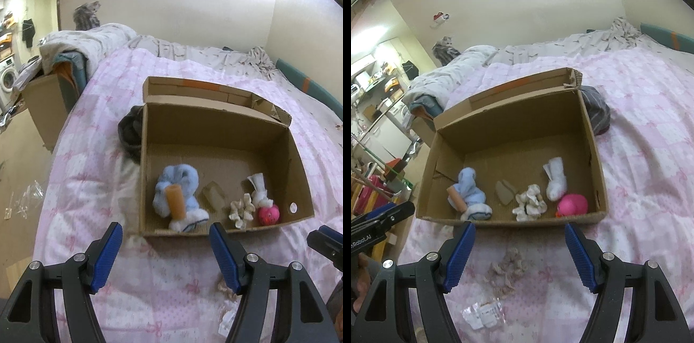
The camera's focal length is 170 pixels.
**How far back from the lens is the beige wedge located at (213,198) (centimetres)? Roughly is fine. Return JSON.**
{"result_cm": 27}

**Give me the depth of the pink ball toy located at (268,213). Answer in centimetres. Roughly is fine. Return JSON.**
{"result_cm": 26}

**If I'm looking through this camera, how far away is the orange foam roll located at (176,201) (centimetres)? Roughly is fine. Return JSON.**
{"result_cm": 22}

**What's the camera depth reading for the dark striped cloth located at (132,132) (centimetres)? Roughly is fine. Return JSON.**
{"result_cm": 33}

